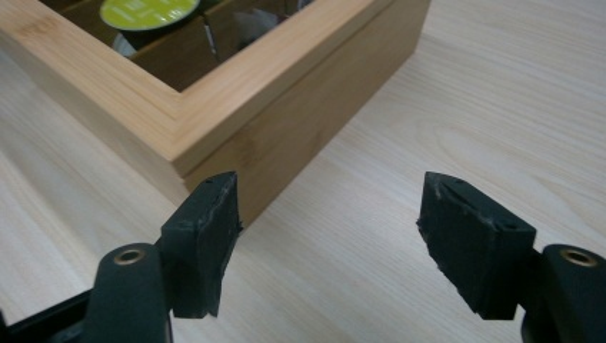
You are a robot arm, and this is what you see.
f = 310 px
Looking through the camera, pixel [488, 203] is about 7 centimeters away.
The distance between the lens and pixel [300, 202] is 19 centimeters.
In this image, the depth of pixel [523, 115] is roughly 23 centimeters.
